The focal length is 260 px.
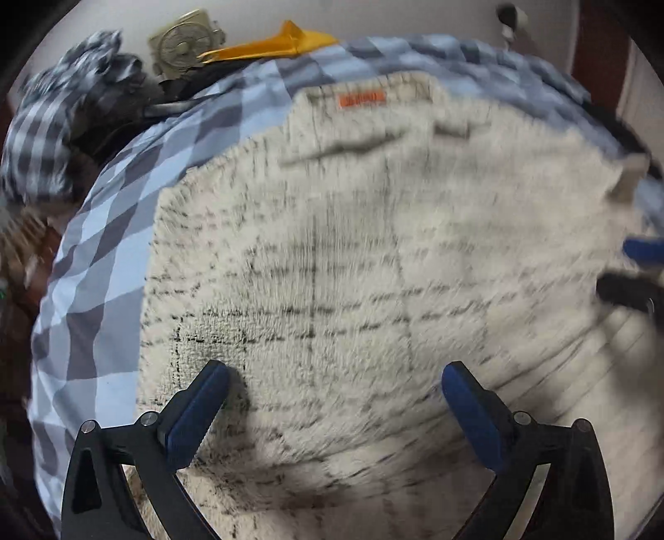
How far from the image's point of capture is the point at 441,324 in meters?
0.118

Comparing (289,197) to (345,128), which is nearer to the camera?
(289,197)

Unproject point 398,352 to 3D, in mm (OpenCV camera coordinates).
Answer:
(29, 30, 116)

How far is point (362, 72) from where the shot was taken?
0.297 m

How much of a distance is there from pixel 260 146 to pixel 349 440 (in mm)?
232

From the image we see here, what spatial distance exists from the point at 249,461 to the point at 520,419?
120mm

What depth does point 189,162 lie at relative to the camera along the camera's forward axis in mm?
246

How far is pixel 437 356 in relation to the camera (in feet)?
0.368

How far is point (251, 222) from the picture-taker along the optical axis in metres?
0.158

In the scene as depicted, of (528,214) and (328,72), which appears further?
(328,72)

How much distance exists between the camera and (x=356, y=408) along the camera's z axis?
108 mm

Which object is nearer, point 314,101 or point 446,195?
point 446,195

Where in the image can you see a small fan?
(186,42)

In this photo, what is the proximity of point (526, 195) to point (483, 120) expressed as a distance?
11.6 centimetres

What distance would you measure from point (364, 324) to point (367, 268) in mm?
30

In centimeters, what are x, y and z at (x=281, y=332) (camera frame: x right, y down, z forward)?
(-2.7, 2.2, 12.7)

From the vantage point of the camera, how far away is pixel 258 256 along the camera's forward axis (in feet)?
0.474

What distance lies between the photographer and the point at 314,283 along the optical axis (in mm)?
136

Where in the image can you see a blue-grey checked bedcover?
[103,258]
